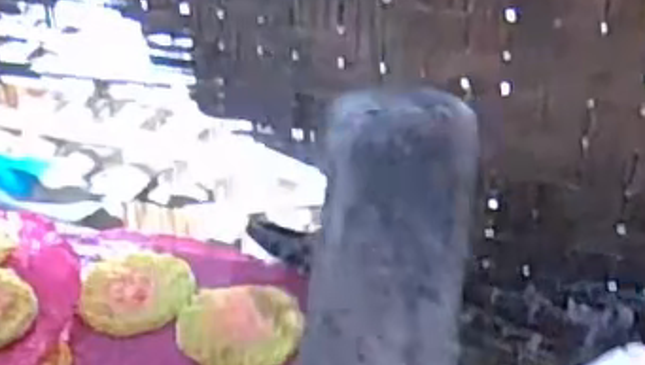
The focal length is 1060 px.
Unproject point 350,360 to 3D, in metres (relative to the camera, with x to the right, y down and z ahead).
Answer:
(0.004, 0.026, 0.153)

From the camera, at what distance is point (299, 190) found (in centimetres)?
109.3

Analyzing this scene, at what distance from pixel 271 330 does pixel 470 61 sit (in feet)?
0.937

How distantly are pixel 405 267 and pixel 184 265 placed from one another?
23.17 inches

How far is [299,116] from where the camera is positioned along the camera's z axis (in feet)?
3.017

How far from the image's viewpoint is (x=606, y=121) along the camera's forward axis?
2.637 ft

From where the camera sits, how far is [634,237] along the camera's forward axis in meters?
0.848

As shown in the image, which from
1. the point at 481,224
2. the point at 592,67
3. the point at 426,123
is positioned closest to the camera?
the point at 426,123

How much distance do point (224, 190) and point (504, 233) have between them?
1.066 feet

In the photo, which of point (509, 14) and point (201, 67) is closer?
point (509, 14)

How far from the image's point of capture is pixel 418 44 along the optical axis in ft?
2.744

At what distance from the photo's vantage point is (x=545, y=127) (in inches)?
32.36

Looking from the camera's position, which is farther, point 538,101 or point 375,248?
point 538,101

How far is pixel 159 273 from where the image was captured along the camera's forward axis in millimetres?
720

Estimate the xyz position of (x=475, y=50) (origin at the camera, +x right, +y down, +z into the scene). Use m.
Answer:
(0.118, -0.102, 0.813)

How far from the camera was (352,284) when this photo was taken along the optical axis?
15.0 centimetres

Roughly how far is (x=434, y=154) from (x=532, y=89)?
67.8cm

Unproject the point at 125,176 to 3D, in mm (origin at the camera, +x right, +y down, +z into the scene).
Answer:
(-210, -6, 1120)

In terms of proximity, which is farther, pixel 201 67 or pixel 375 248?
pixel 201 67

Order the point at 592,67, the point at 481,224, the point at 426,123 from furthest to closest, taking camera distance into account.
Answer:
the point at 481,224 > the point at 592,67 > the point at 426,123

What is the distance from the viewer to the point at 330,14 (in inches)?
33.73

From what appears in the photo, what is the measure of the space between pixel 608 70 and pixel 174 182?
0.484m
